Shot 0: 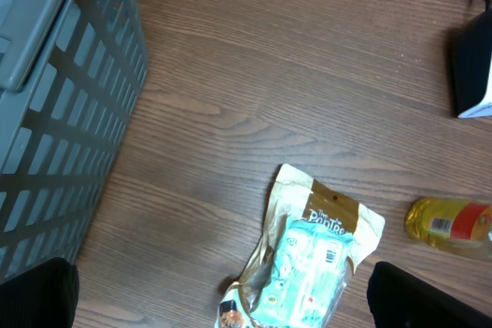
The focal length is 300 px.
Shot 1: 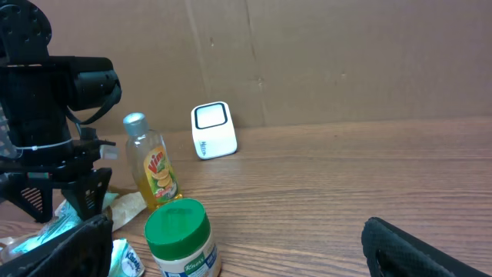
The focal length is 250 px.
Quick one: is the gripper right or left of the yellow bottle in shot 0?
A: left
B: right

A

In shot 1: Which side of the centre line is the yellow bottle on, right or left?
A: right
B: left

B

